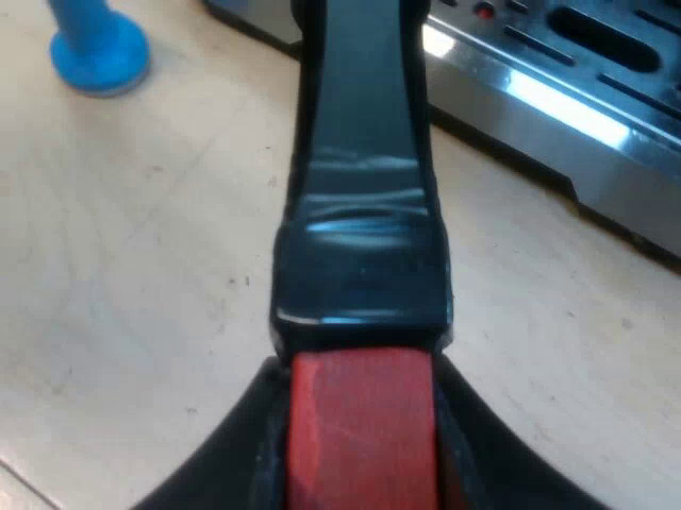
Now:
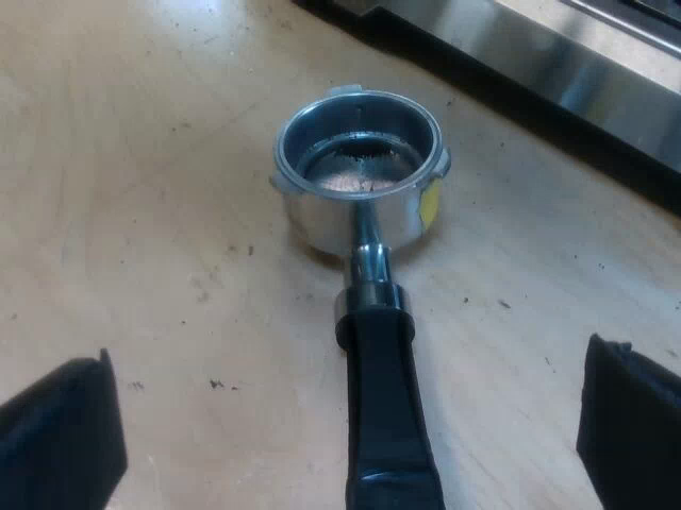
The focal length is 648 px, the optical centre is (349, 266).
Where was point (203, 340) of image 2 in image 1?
[232, 364]
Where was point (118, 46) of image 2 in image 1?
[67, 89]
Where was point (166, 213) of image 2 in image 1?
[167, 257]
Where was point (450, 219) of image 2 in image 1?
hidden
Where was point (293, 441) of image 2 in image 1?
hidden
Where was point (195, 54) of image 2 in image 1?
[143, 90]
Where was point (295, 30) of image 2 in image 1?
[228, 51]
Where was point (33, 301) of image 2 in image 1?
[82, 356]
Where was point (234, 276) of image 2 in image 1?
[241, 306]
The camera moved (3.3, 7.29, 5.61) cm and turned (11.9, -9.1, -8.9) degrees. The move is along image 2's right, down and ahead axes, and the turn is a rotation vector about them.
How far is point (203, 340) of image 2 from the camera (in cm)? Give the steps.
Match in image 1: (232, 364)
Lens distortion: small
Corrected for the turn = (232, 364) rotated by (-11.9, 9.1, 8.9) degrees = (308, 492)
Disparity in y = 492 - 340 = 152 px
Pixels from centre = 492 - 266 = 226 px
Depth = (focal length × move down - pixels from centre × move ahead) / disparity = (648 × 7.29 - 226 × 5.61) / 152 = (4723.92 - 1267.86) / 152 = 3456.06 / 152 = 22.7 cm
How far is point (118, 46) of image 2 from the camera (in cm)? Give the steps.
Match in image 1: (67, 89)
Lens distortion: small
Corrected for the turn = (67, 89) rotated by (-11.9, 9.1, 8.9) degrees = (208, 203)
Disparity in y = 203 - 46 = 157 px
Pixels from centre = 203 - 266 = -63 px
Depth = (focal length × move down - pixels from centre × move ahead) / disparity = (648 × 7.29 - (-63) × 5.61) / 157 = (4723.92 - (-353.43)) / 157 = 5077.35 / 157 = 32.3 cm
